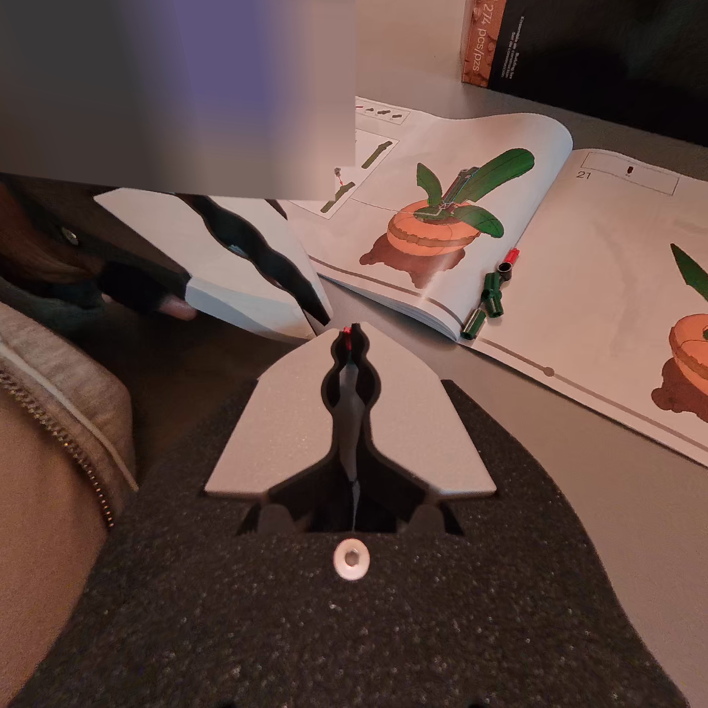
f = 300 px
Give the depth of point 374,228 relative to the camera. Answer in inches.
7.9 inches.
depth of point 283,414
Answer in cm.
8.2 centimeters.
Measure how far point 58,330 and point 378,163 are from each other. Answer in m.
0.250 meters.
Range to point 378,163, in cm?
22.9 centimeters.
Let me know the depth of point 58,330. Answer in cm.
19.0 centimeters.
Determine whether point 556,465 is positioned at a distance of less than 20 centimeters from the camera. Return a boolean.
True
